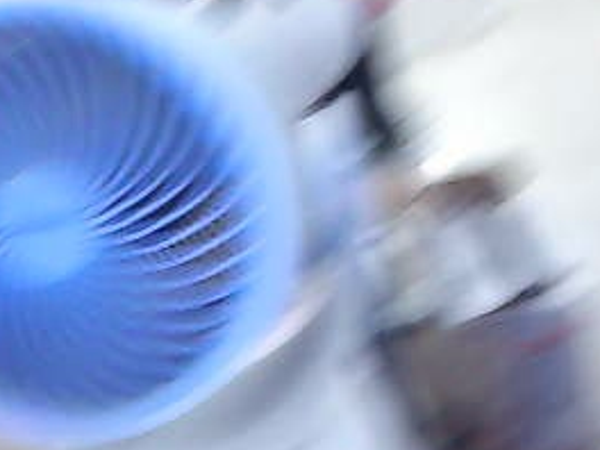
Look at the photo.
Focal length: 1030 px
How far does the camera sit from point (496,278)?

1.37 m

closest to cam between point (530,167) and point (194,257)?

point (194,257)

So how far away from us is point (587,421) in this picture?

1.45 m

I'm trying to figure out if point (105,253) or point (455,210) is closer to the camera. Which?

point (105,253)

